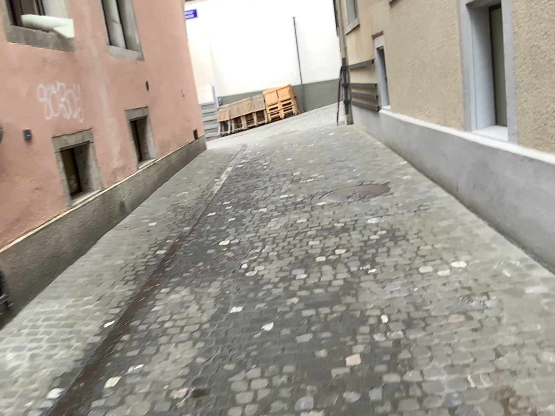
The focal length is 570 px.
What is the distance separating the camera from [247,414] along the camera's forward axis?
2515mm

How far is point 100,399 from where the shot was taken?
2846mm

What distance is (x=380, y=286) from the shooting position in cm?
360

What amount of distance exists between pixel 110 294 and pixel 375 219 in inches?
89.5

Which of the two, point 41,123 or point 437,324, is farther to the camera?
point 41,123

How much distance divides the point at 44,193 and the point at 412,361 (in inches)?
131

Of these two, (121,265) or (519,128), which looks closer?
(519,128)

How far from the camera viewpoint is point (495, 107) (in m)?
4.26

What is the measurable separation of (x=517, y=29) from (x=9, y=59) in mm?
3649

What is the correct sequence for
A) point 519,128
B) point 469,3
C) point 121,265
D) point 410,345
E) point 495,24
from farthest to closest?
1. point 121,265
2. point 469,3
3. point 495,24
4. point 519,128
5. point 410,345

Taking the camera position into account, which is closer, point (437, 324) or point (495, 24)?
point (437, 324)

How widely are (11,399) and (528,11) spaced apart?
11.6ft

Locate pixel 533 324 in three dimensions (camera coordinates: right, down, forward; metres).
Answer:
(1.25, 0.57, 2.84)

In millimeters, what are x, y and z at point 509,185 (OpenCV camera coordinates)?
(1549, -155, 3871)

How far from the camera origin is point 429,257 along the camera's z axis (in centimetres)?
392

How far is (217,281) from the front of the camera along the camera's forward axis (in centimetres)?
418

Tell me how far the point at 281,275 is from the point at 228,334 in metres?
0.85

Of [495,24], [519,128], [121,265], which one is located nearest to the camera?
[519,128]

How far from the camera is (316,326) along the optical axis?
10.6 feet

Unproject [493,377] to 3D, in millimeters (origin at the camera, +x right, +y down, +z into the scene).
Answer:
(915, 720, 2477)

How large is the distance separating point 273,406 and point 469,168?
2.90 meters

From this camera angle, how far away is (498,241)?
4019mm

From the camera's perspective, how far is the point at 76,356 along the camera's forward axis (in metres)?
3.32
